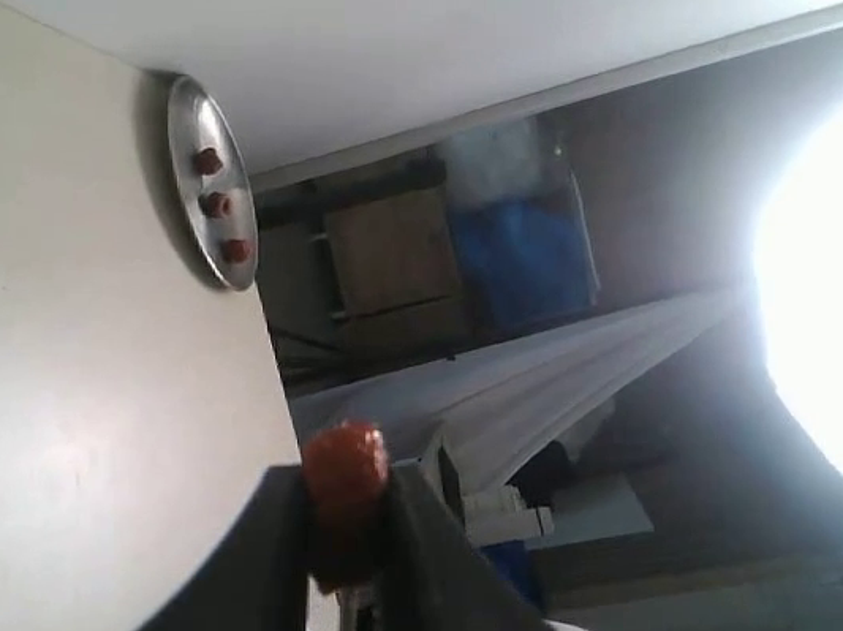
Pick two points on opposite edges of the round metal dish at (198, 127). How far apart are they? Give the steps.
Real size ≈ 20.2 cm
Edge pixels: (182, 76), (243, 289)
Size in pixels = √((243 - 182)² + (289 - 76)²) = 222 px
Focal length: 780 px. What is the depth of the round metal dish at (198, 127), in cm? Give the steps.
Distance = focal length × real size / size in pixels = 780 × 20.2 / 222 = 71.0 cm
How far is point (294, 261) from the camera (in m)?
3.549
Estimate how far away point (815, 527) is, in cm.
323.9
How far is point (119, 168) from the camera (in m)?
0.582
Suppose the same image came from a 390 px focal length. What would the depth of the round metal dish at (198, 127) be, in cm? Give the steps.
Distance = focal length × real size / size in pixels = 390 × 20.2 / 222 = 35.5 cm
